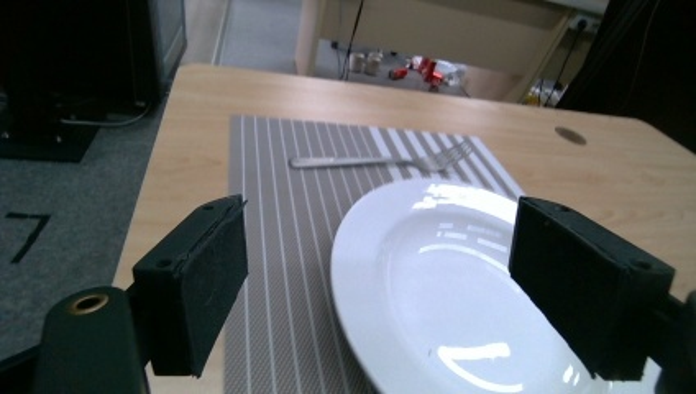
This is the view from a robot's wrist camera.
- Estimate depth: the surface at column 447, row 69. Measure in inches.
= 100.2
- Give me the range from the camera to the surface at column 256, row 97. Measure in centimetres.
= 40.6
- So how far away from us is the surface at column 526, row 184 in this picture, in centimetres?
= 39.9
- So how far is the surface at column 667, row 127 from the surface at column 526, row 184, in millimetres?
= 1362
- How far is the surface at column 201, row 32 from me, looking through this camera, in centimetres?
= 226.1
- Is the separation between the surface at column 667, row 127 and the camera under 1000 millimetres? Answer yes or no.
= No.
